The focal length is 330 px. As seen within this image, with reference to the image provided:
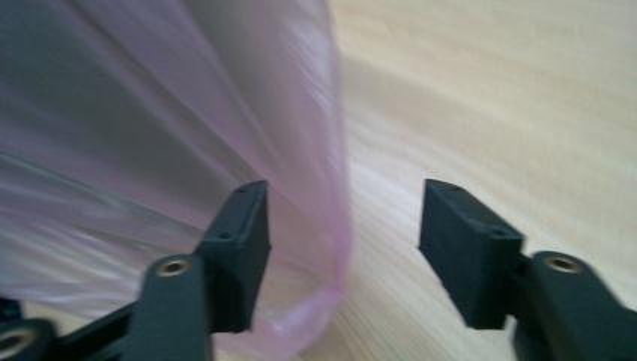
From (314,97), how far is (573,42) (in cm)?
20.9

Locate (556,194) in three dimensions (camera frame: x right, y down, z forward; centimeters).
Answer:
(13.4, 0.8, 18.2)

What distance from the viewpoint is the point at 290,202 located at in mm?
206

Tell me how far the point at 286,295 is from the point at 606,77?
26.3 centimetres

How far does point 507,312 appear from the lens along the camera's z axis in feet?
0.244

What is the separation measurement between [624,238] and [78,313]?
29.4cm

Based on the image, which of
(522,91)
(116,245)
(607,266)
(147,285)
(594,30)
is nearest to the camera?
(147,285)

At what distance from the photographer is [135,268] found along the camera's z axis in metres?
0.195

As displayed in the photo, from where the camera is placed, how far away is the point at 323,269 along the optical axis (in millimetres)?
180

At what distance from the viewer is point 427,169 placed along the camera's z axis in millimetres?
208

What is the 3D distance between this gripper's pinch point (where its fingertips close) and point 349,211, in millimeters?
88

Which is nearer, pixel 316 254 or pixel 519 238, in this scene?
pixel 519 238

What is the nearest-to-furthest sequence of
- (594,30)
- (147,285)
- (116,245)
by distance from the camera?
(147,285), (116,245), (594,30)

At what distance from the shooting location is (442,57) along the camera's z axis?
27.3 cm

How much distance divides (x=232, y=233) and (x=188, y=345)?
2.7cm

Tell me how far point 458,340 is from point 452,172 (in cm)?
9.8

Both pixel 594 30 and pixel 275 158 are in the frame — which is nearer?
pixel 275 158

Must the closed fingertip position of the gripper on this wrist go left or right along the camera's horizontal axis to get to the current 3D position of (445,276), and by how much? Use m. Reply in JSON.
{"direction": "right", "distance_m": 0.026}

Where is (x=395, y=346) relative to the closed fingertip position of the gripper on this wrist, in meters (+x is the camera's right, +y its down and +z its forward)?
(0.027, 0.071, 0.039)

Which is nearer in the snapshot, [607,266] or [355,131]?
[607,266]

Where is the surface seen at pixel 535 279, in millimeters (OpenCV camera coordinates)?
(43, 20, 64)

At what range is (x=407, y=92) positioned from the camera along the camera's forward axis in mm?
254

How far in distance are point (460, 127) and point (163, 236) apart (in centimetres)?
20.8

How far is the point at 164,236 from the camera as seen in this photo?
202 millimetres

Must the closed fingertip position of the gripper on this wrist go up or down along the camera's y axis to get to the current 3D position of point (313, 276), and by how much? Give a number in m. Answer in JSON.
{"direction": "down", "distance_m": 0.046}

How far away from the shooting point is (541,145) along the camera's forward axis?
0.203 m

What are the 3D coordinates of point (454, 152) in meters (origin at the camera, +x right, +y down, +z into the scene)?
(0.089, -0.018, 0.212)
